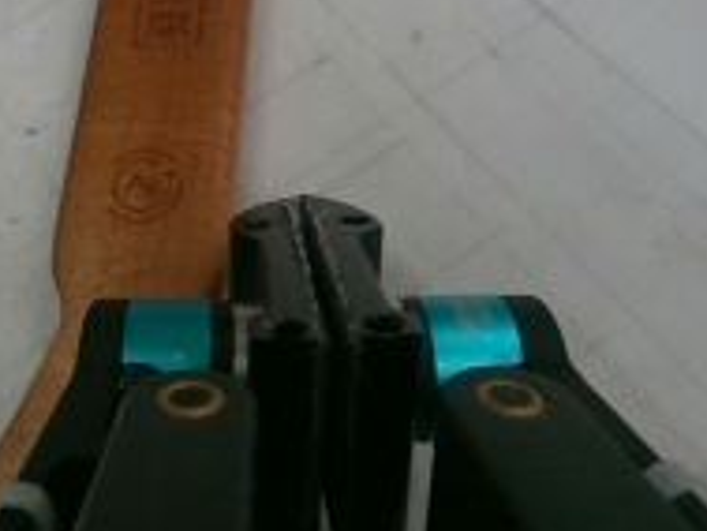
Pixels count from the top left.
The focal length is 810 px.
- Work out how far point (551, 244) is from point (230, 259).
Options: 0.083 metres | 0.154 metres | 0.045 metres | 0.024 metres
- 0.045 metres
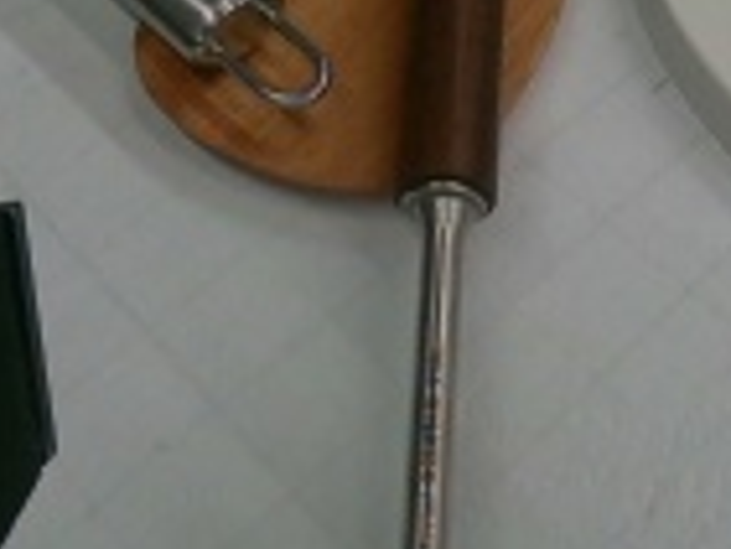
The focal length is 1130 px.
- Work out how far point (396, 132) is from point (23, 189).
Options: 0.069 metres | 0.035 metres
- 0.069 metres
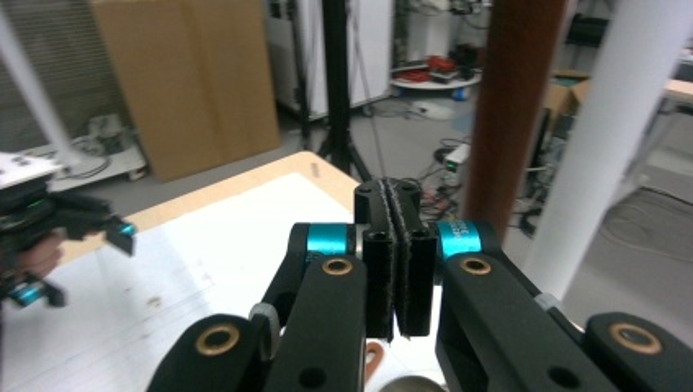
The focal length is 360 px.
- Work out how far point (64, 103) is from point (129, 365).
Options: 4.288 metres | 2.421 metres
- 2.421 metres
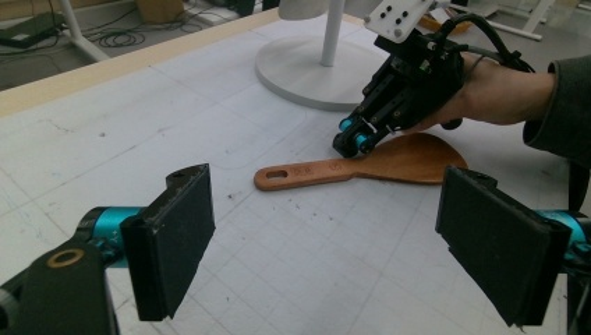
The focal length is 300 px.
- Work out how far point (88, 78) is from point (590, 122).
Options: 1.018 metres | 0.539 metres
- 0.539 metres
